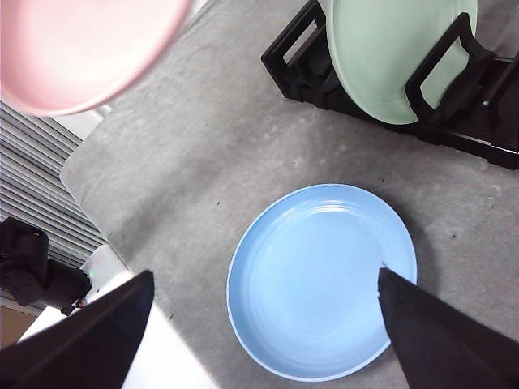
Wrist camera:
Query: does the gripper need to shift left to line up with the rack at column 474, row 121
Return a boolean.
Result: false
Query: does the gripper need to shift left to line up with the green plate at column 381, row 40
Return a boolean.
Result: false
Query: does the gripper need to shift left to line up with the blue plate at column 305, row 314
Return a boolean.
Result: false
Query: does the gripper need to shift left to line up with the pink plate at column 73, row 53
Return a boolean.
Result: true
